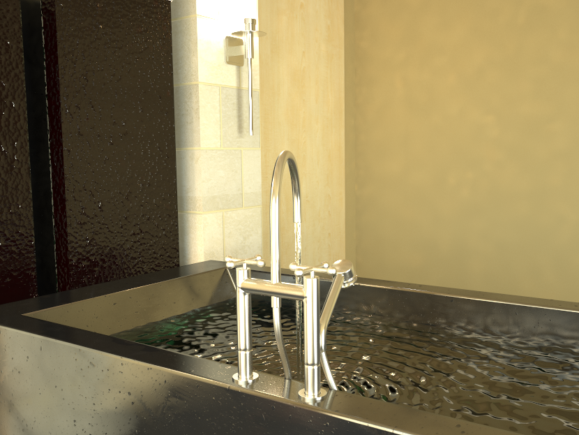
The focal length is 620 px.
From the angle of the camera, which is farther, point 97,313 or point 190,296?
point 190,296

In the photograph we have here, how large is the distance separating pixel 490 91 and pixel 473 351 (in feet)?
9.42

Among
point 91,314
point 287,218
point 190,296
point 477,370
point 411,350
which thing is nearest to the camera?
point 477,370

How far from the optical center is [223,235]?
3135 mm

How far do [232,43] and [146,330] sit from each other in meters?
1.64

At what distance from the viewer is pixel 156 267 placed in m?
2.80

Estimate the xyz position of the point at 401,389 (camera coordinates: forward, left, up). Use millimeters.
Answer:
(1461, -266, -410)

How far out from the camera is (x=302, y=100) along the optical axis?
4.21 meters

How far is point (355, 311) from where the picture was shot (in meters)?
2.17

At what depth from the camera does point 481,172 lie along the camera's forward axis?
4.26 m

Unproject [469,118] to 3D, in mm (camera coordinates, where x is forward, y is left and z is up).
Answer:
(4287, -1254, 691)

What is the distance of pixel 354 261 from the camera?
491 centimetres

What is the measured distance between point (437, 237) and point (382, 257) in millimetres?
488

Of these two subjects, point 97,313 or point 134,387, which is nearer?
point 134,387

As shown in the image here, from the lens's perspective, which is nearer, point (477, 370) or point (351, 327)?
point (477, 370)

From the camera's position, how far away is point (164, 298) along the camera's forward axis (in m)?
2.21

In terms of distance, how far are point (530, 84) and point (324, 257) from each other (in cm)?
184

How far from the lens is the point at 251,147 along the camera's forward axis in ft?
10.8

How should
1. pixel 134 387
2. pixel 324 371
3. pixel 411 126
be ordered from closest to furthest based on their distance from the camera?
pixel 324 371
pixel 134 387
pixel 411 126

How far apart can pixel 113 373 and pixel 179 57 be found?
1.94 m

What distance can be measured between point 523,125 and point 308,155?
145cm

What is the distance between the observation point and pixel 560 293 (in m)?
4.03

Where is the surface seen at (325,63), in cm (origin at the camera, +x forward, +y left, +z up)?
(441, -26, 109)
